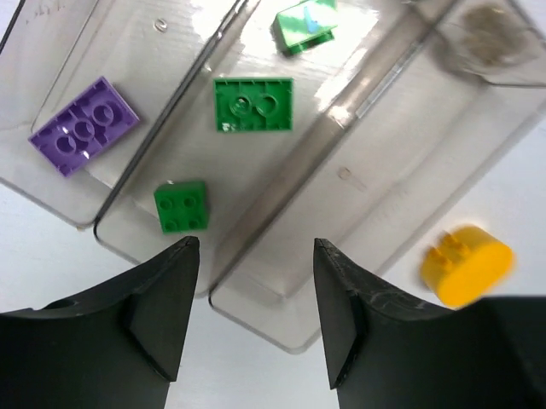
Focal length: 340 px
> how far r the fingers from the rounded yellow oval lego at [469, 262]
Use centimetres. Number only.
18.3
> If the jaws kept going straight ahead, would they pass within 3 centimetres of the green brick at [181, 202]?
no
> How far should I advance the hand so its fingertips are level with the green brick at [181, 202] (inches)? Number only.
2.5
